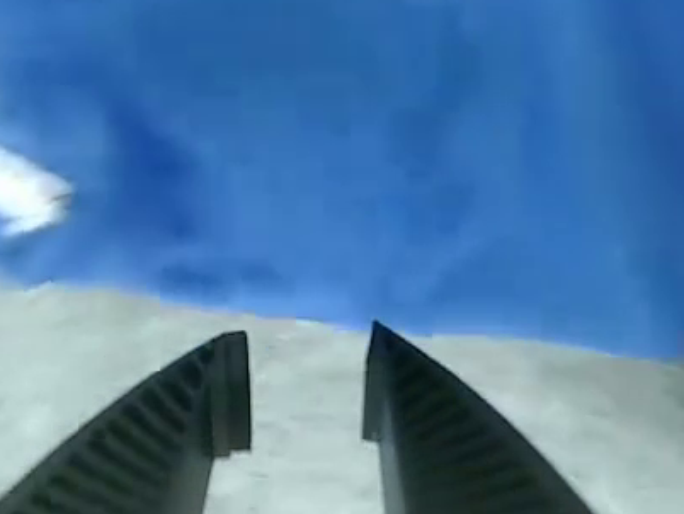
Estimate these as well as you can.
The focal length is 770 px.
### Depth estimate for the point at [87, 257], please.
201mm

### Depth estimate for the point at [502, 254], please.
188mm

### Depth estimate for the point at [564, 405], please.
196mm

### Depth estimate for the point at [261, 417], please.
221mm

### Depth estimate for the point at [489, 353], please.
197mm

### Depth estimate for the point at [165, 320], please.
219mm

